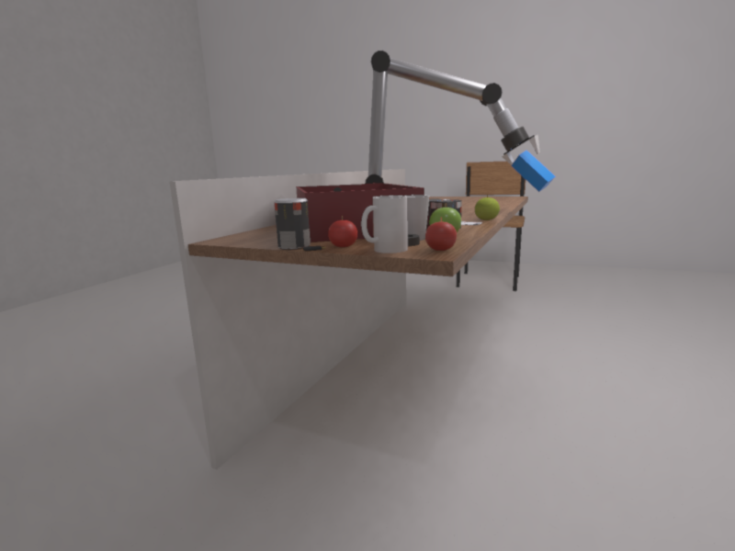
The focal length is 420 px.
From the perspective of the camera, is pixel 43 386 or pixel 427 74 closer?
pixel 427 74

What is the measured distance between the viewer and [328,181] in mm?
1656

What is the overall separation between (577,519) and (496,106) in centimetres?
123.5

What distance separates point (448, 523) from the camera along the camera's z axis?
39.69 inches

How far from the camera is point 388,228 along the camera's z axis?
856mm

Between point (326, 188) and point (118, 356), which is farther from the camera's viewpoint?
point (118, 356)

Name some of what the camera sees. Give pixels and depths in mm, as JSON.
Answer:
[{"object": "cup", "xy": [417, 215], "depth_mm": 979}, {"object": "mug", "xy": [388, 223], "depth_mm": 853}, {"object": "can", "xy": [292, 223], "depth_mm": 919}, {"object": "box", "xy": [533, 171], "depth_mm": 1424}]

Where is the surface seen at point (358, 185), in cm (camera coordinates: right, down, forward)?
(-2.9, -30.2, 140.6)

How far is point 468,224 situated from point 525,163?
1.292 ft

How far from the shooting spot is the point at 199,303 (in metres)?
1.109

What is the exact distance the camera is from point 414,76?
1399 millimetres

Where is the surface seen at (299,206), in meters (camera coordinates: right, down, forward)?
(-0.150, -0.152, 0.916)

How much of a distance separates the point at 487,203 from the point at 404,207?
510 millimetres

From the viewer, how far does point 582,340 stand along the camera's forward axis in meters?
2.009

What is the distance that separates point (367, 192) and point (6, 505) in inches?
49.75

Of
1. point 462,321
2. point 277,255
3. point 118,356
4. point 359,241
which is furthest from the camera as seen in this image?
point 462,321

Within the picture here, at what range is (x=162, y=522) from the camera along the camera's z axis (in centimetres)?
103.8

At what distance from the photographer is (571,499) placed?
42.12 inches
